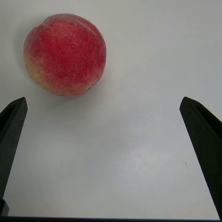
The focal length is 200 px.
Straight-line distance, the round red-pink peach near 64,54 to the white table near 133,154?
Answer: 5.8 inches.
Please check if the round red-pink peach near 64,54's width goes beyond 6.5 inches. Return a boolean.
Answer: False
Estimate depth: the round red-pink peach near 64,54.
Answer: 5.9 inches.
